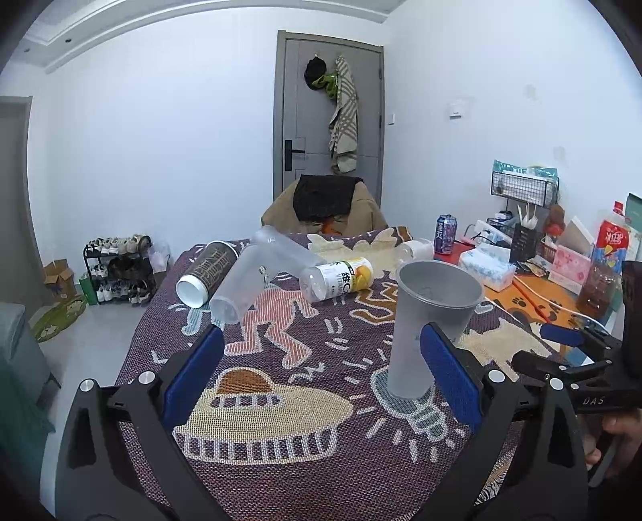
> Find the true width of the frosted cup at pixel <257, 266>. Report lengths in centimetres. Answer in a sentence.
The width across the frosted cup at pixel <257, 266> works out to 6.5 centimetres.
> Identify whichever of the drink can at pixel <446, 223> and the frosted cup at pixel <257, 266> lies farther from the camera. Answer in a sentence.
Between the drink can at pixel <446, 223> and the frosted cup at pixel <257, 266>, the greater distance from the camera belongs to the drink can.
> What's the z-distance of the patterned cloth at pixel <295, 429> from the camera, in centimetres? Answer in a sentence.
The camera is separated from the patterned cloth at pixel <295, 429> by 20.7 centimetres.
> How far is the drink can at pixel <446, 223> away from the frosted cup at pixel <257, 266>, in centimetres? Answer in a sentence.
The drink can at pixel <446, 223> and the frosted cup at pixel <257, 266> sit about 53.8 centimetres from each other.
